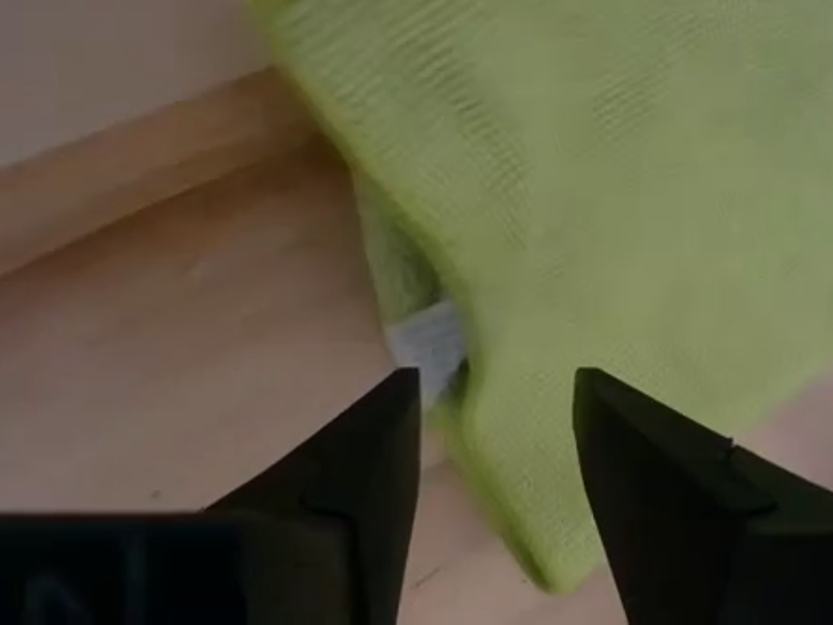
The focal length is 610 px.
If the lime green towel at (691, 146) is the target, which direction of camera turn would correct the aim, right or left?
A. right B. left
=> A
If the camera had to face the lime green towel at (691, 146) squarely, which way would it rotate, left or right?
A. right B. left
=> A
